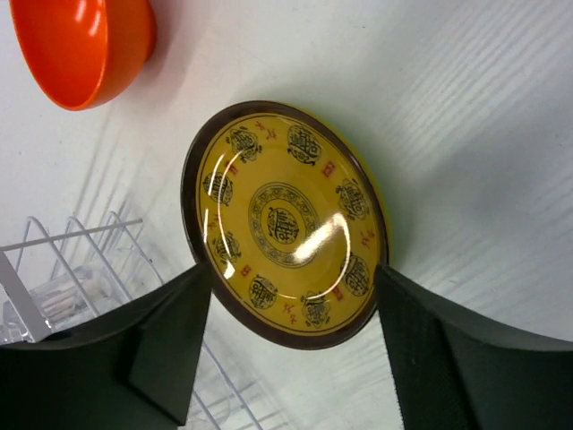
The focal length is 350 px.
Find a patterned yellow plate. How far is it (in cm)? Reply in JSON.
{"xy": [281, 206], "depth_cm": 21.3}
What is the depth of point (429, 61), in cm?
15.7
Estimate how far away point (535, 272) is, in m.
0.155
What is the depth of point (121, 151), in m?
0.308
